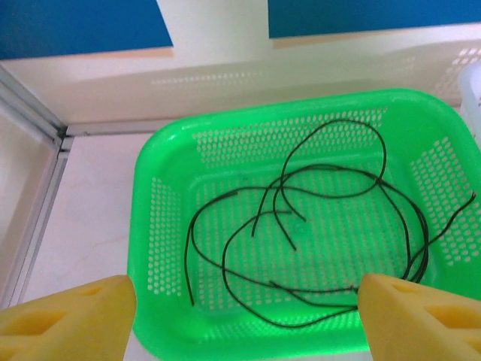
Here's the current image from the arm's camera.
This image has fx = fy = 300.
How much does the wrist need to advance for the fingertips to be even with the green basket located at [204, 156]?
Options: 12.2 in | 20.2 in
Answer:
12.2 in
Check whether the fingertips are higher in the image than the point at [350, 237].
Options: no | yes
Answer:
no
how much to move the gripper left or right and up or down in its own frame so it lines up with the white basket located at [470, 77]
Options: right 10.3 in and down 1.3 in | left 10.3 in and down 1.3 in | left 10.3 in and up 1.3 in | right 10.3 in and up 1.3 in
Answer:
right 10.3 in and up 1.3 in
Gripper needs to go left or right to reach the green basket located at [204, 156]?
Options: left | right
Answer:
left
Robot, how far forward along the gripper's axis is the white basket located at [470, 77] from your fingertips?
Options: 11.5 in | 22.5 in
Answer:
11.5 in
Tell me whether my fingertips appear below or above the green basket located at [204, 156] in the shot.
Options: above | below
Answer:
below
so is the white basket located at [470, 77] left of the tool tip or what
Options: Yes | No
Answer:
No
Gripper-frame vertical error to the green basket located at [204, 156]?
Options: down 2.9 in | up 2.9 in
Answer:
down 2.9 in
